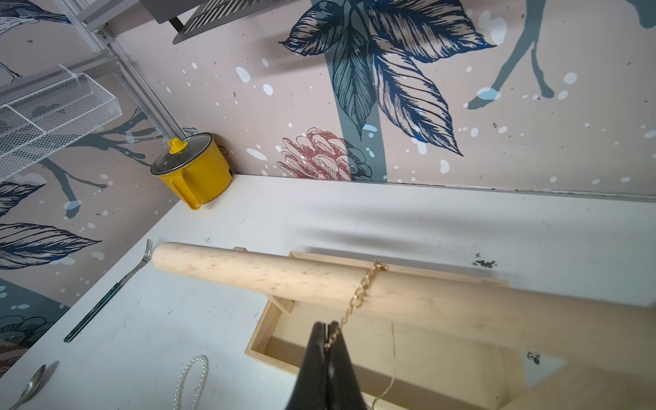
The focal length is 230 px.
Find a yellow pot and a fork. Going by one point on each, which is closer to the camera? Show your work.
Yellow pot: at (192, 168), depth: about 56.4 cm
Fork: at (114, 289), depth: about 50.0 cm
Depths: 50.0 < 56.4
Closer to the camera: fork
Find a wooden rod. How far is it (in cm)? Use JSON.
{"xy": [440, 305], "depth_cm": 8.6}
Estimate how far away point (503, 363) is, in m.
0.249
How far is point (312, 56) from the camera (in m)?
0.414
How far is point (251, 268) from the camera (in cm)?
11.4
